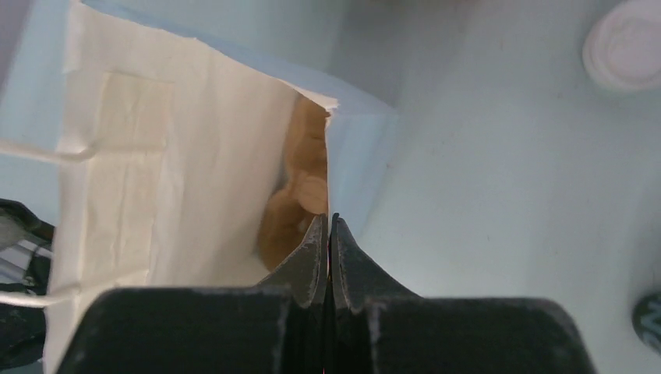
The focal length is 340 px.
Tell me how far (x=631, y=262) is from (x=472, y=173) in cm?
19.7

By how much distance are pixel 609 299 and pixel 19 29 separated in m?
0.871

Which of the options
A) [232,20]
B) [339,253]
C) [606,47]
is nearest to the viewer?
[339,253]

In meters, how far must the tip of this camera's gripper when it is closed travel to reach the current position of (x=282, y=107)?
0.156

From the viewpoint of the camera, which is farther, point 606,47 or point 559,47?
point 559,47

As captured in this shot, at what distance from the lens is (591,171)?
0.379m

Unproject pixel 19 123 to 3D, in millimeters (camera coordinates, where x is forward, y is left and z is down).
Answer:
(497, 469, -95)

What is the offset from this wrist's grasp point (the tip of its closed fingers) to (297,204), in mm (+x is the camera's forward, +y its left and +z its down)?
(129, 28, -3)

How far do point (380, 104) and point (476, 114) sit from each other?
0.115 metres

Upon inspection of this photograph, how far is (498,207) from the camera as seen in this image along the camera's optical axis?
39.3cm

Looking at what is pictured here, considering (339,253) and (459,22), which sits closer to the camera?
(339,253)

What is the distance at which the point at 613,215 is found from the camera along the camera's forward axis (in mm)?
375

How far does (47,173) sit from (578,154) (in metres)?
0.710

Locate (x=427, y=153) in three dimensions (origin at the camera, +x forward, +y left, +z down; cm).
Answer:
(40.7, -11.4, -4.0)

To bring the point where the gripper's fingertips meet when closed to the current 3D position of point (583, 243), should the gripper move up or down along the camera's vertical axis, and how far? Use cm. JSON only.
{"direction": "down", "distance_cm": 4.7}

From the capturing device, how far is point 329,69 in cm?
42.7

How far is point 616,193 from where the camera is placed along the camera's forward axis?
37.5 cm

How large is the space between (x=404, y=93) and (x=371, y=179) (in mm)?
113

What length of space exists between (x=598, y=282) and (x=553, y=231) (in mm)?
73

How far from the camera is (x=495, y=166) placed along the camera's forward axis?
39.5 cm

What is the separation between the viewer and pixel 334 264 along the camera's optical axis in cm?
9.3

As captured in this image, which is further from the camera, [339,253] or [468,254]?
[468,254]

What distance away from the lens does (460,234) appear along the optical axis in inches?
15.72

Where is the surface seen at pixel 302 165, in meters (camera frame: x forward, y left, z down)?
(0.279, 0.026, -0.018)

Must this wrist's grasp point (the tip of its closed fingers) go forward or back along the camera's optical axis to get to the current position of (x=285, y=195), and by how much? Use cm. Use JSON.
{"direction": "forward", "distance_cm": 13.2}

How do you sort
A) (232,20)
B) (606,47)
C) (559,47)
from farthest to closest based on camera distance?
(232,20)
(559,47)
(606,47)

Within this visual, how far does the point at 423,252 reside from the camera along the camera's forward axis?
0.405 m
